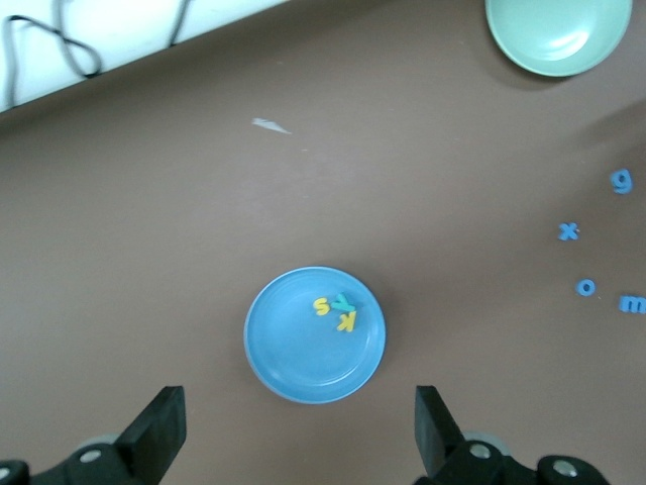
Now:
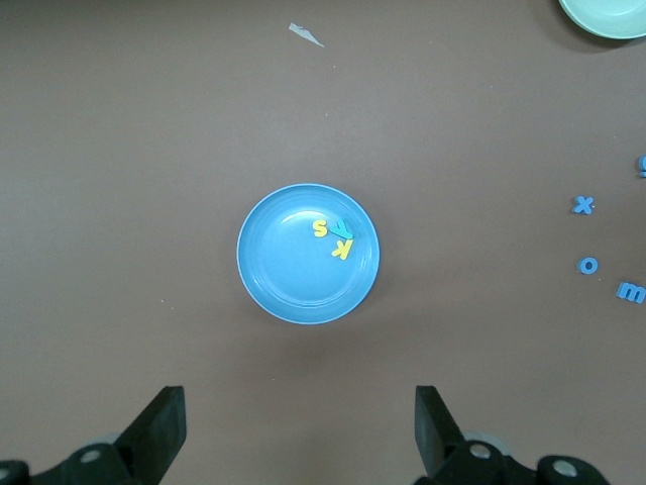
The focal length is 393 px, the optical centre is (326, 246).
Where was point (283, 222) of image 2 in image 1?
[284, 307]
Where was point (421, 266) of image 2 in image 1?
[426, 321]
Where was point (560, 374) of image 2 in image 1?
[583, 397]
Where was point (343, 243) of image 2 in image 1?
[347, 315]
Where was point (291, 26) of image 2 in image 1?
[255, 121]
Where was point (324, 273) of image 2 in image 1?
[334, 348]
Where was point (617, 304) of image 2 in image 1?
[621, 318]
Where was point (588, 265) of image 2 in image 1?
[586, 287]
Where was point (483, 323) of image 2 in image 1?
[498, 363]
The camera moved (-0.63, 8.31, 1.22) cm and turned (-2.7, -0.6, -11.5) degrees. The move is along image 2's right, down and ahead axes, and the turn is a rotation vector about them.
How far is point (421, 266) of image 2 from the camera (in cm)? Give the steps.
Match in image 1: (426, 321)
Lens distortion: small
Corrected for the turn = (426, 321) rotated by (2.7, 0.6, 11.5) degrees = (414, 321)
Disparity in y = 321 − 266 = 55 px
Pixels from centre = 321 − 246 = 75 px
Depth = (focal length × move down − pixels from centre × move ahead) / disparity = (393 × 8.31 − 75 × 1.22) / 55 = (3265.83 − 91.5) / 55 = 3174.33 / 55 = 57.7 cm
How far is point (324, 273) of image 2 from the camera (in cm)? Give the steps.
Match in image 1: (334, 348)
Lens distortion: small
Corrected for the turn = (334, 348) rotated by (2.7, 0.6, 11.5) degrees = (320, 329)
Disparity in y = 329 − 273 = 56 px
Pixels from centre = 329 − 246 = 83 px
Depth = (focal length × move down − pixels from centre × move ahead) / disparity = (393 × 8.31 − 83 × 1.22) / 56 = (3265.83 − 101.26) / 56 = 3164.57 / 56 = 56.5 cm
